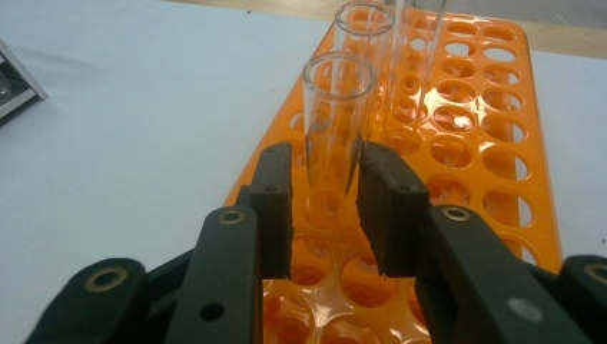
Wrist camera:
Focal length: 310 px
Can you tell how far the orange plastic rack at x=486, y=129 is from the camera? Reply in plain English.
Its depth is about 147 mm.
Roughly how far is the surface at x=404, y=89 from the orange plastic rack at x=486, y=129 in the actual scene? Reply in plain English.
About 44 mm apart.
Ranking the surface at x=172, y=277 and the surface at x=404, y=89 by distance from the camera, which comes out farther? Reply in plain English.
I'd go with the surface at x=404, y=89.
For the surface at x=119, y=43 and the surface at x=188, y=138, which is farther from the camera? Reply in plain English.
The surface at x=119, y=43, I'd say.
